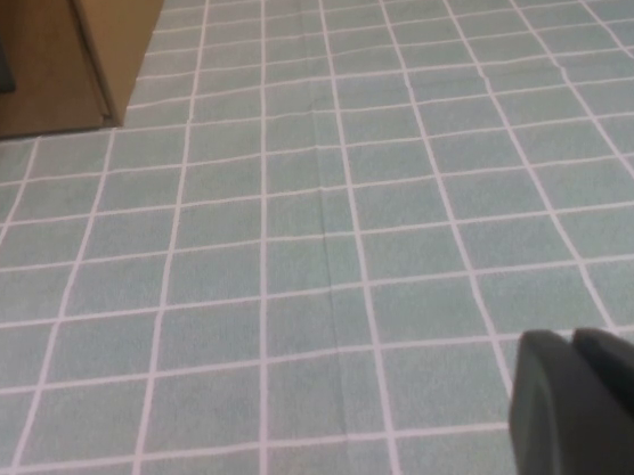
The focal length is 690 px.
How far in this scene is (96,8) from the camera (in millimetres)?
427

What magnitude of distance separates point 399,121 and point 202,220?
144mm

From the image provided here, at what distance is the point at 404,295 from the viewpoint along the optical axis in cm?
31.4

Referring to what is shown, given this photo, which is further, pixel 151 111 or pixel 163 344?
pixel 151 111

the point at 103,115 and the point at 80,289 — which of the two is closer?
the point at 80,289

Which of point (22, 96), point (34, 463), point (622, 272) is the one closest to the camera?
point (34, 463)

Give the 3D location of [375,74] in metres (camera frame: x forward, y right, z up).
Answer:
(0.482, 0.041, 0.113)

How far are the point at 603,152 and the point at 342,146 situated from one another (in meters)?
0.146

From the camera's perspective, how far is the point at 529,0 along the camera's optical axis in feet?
1.826

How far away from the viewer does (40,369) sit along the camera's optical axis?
0.296 m

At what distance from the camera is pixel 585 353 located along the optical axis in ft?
0.333

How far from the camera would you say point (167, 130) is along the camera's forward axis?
44.5 centimetres

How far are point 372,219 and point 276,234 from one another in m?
0.050

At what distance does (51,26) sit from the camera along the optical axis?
408 millimetres

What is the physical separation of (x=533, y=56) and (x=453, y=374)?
28.9 centimetres

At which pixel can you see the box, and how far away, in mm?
[114,25], 459 mm

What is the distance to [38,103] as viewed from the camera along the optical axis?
43.8cm

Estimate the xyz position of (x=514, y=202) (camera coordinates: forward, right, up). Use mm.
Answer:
(361, 102, 18)
